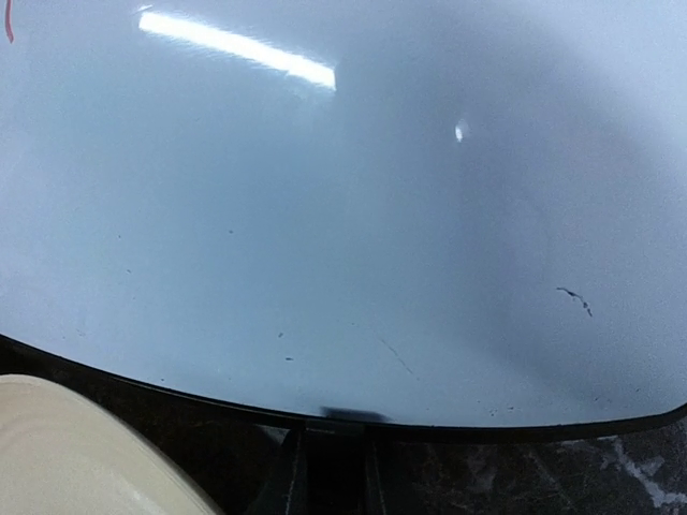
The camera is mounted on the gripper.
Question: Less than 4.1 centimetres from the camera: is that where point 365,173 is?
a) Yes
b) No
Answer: b

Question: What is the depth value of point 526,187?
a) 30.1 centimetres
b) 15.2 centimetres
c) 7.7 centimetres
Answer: c

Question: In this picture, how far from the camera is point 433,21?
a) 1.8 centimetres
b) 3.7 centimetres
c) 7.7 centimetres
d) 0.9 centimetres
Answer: c

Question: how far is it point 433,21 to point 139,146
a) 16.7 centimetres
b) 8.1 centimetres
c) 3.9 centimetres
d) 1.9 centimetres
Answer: b

